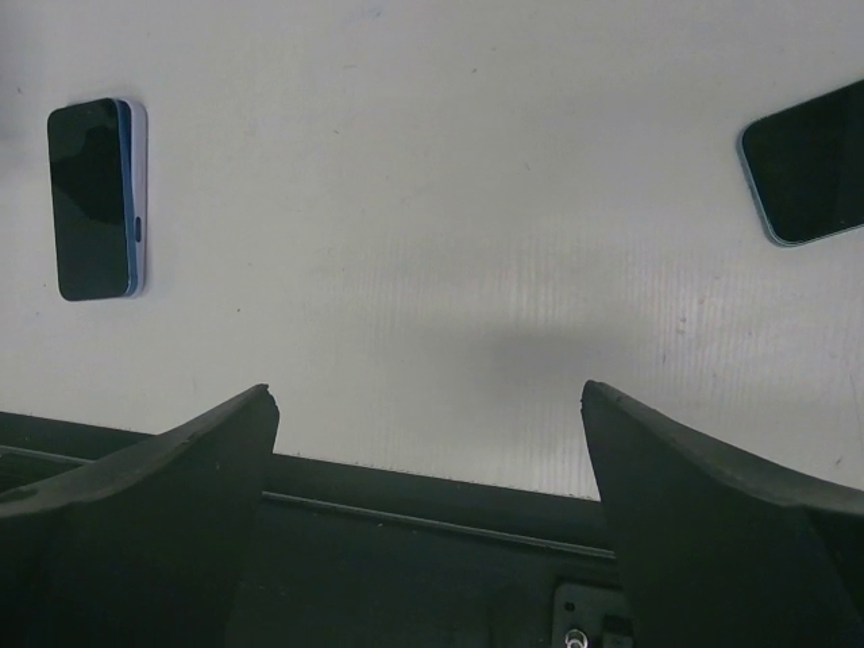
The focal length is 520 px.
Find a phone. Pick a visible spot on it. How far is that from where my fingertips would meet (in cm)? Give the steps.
Where the fingertips would meet: at (426, 392), depth ≈ 14.9 cm
Phone: at (97, 138), depth ≈ 39.4 cm
Ahead = object depth − fingertip depth = 39.4 − 14.9 = 24.5 cm
Right of the fingertips ≈ -25.6 cm
Down from the fingertips ≈ -16.6 cm
Straight-line distance = √(ahead² + right² + down²) = √(24.5² + (-25.6)² + (-16.6)²) = 39.1 cm
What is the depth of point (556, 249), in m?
0.32
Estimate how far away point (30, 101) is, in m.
0.43
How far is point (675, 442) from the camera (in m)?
0.10
